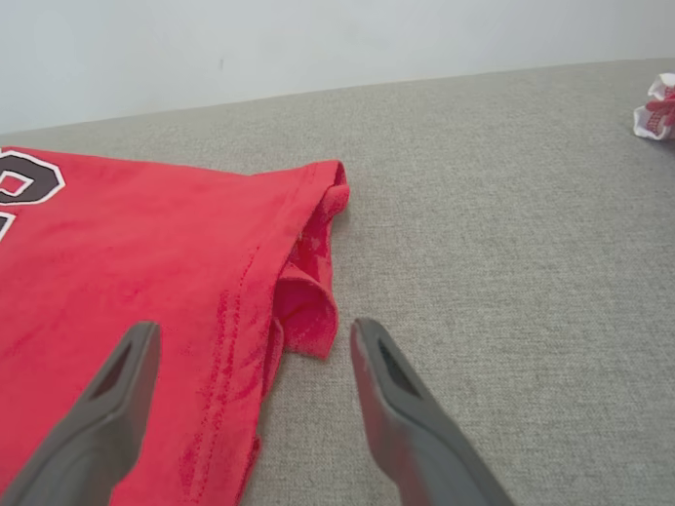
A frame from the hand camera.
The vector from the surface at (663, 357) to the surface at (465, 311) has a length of 70 mm.
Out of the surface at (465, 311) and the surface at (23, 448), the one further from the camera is the surface at (465, 311).
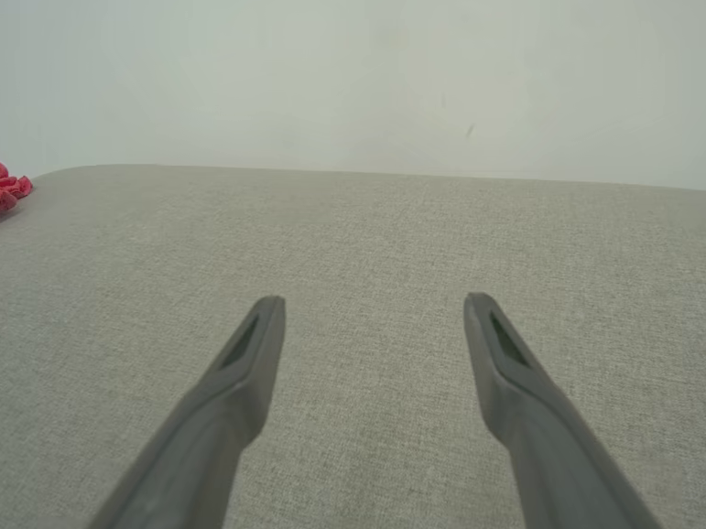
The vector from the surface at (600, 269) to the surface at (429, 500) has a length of 176 mm.
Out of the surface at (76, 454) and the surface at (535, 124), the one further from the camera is the surface at (535, 124).
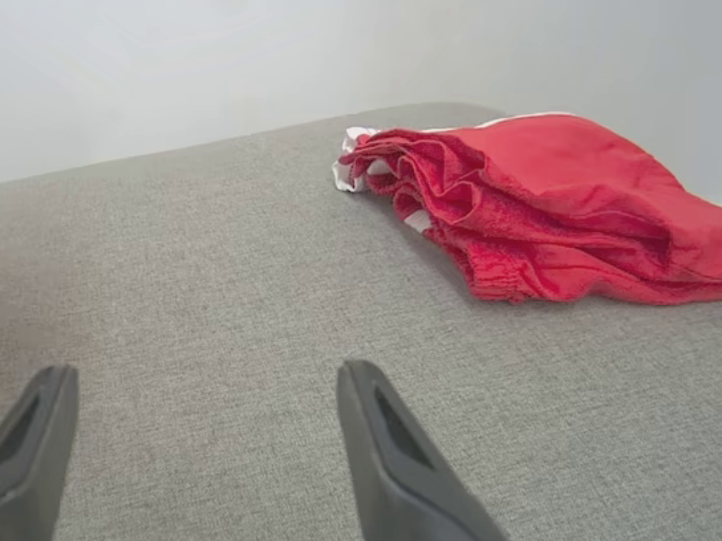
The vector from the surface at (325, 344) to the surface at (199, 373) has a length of 53 mm.
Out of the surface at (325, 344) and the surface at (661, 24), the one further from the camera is the surface at (661, 24).
